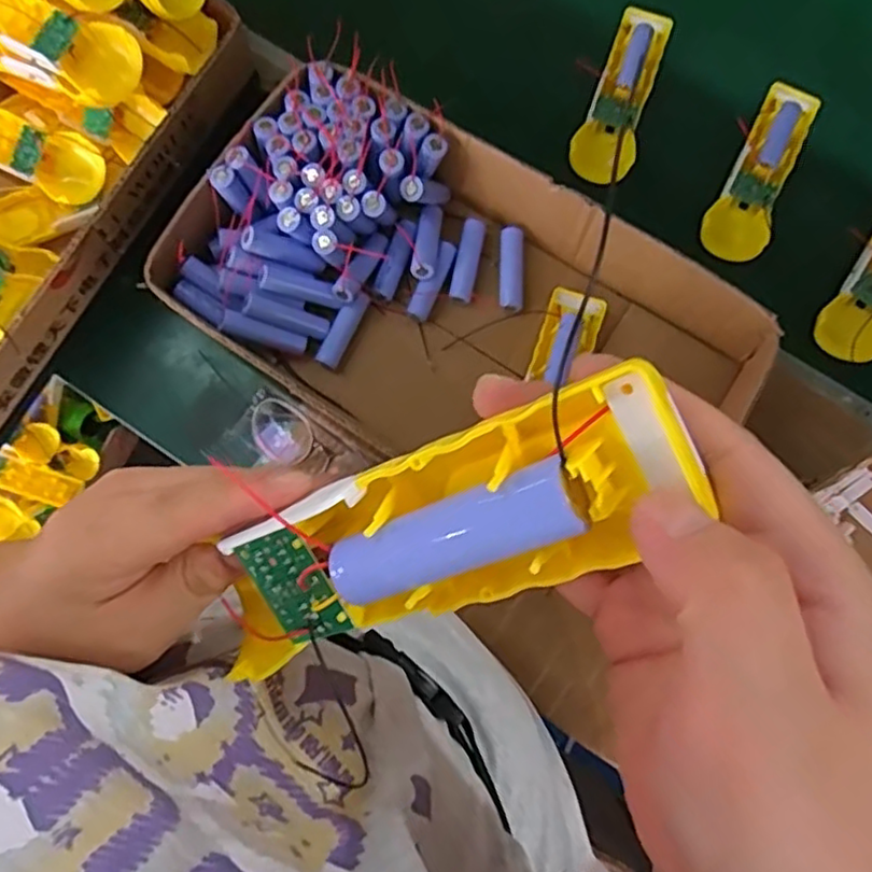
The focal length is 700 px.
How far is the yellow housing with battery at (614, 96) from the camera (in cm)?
59.6
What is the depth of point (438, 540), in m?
0.166
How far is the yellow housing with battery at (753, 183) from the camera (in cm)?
57.7
